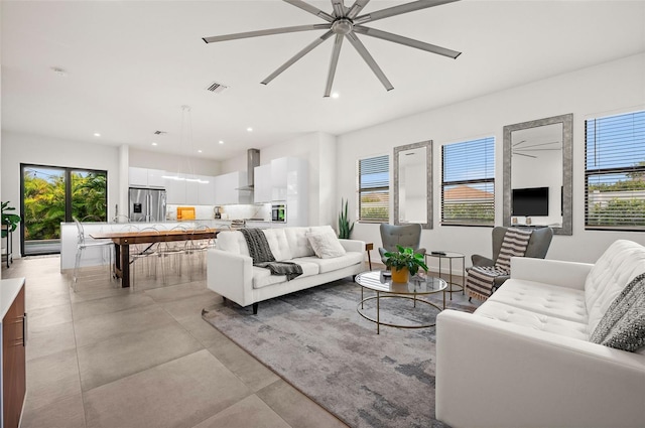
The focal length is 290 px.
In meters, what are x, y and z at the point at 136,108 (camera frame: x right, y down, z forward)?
(-3.21, -1.83, 4.94)

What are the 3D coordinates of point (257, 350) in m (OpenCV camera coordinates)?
(-0.50, 1.05, 2.19)

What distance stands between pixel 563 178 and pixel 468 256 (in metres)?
1.69

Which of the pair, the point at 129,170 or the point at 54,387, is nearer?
the point at 54,387

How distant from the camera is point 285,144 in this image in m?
7.41

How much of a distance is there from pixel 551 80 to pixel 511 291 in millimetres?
3344

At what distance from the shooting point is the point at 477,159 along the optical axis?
4676 millimetres

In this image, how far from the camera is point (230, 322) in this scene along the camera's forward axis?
2717 mm

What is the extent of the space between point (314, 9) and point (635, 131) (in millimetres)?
4093

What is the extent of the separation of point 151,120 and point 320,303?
4.96 meters

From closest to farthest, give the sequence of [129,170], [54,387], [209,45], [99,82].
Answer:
[54,387]
[209,45]
[99,82]
[129,170]

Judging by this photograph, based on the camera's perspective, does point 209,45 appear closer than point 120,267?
Yes

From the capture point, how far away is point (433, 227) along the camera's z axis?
5.14 metres

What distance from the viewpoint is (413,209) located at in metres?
5.41

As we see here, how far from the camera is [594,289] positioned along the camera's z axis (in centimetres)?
197

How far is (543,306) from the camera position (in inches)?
78.0

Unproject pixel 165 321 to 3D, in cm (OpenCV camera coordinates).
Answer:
(-150, 103, 275)

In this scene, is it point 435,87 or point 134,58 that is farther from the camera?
point 435,87

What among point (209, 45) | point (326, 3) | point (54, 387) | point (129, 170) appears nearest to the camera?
point (54, 387)

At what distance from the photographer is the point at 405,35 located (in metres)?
2.99

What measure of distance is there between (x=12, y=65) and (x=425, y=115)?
590 cm

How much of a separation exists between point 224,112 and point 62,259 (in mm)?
3892

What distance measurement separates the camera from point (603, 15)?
271 centimetres
